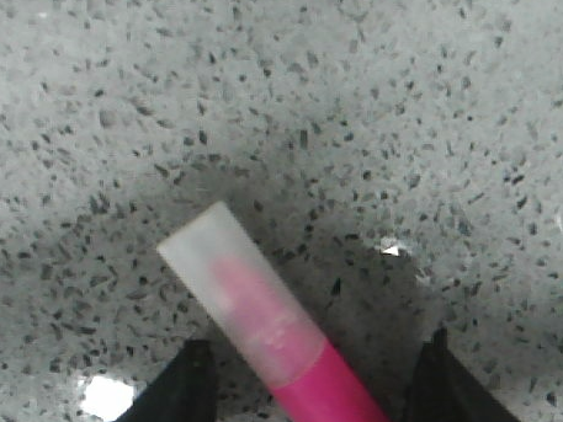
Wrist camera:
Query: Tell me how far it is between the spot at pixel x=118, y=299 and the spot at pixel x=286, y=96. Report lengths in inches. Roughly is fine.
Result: 2 inches.
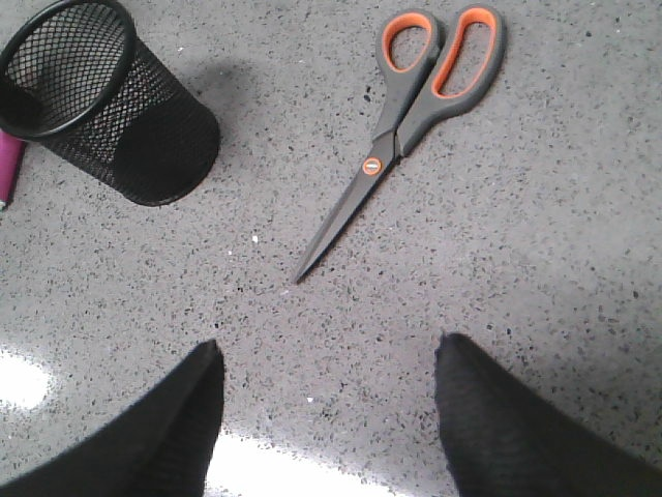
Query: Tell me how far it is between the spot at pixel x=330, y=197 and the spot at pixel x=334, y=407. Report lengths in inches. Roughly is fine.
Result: 5 inches.
